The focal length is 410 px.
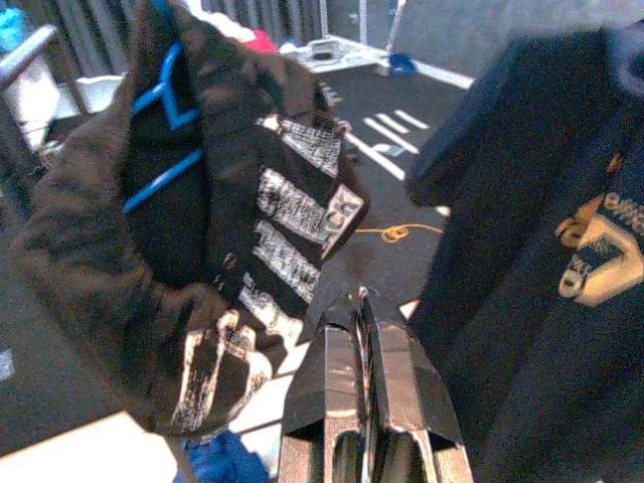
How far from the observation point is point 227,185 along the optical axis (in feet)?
1.191

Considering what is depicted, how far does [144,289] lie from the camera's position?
1.056 ft

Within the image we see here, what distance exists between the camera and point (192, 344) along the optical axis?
14.19 inches

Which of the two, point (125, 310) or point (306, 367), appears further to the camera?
point (125, 310)

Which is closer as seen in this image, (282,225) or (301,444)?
(301,444)

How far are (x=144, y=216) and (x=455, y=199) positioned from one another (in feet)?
1.046

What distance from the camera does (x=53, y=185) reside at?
28.5 centimetres

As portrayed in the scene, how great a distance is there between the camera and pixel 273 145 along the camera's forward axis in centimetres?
38.0

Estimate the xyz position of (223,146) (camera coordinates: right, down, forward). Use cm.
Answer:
(-8.8, -8.2, 35.4)

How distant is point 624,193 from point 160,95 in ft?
1.254

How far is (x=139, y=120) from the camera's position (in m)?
0.323

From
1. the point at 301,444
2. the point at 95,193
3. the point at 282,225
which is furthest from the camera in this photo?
the point at 282,225

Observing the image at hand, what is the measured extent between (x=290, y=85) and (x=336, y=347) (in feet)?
1.150

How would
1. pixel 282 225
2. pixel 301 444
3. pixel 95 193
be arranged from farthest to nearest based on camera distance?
1. pixel 282 225
2. pixel 95 193
3. pixel 301 444

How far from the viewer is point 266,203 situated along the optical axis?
1.305ft

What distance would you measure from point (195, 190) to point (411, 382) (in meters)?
0.336

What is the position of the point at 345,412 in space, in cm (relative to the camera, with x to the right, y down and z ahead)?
(0.3, 2.9, 6.9)

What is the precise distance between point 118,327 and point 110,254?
0.056 meters

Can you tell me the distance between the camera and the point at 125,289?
1.001 feet

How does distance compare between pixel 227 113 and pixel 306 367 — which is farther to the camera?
pixel 227 113

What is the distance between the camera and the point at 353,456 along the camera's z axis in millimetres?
68

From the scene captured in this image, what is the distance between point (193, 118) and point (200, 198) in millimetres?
73

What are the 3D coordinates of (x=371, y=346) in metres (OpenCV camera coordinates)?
(0.009, 0.021, 0.082)
